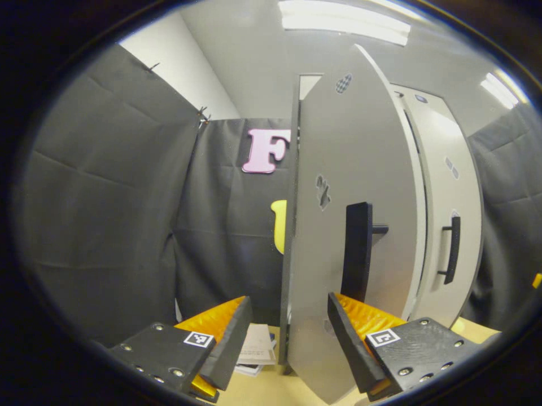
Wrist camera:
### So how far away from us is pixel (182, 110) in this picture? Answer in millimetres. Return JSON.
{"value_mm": 980}

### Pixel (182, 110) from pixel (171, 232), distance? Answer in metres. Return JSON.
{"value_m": 0.912}

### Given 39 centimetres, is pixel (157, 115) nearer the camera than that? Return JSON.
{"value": false}

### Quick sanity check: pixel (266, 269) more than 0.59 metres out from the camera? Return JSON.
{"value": true}

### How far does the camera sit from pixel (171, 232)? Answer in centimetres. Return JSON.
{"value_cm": 90.0}

